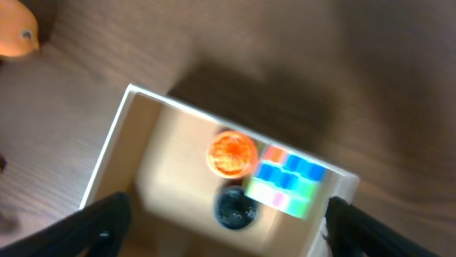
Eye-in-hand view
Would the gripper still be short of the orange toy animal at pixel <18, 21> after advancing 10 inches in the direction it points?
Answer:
no
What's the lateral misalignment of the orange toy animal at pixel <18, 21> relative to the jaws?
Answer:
left: 8.0 inches
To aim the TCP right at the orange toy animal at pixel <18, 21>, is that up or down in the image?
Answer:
up
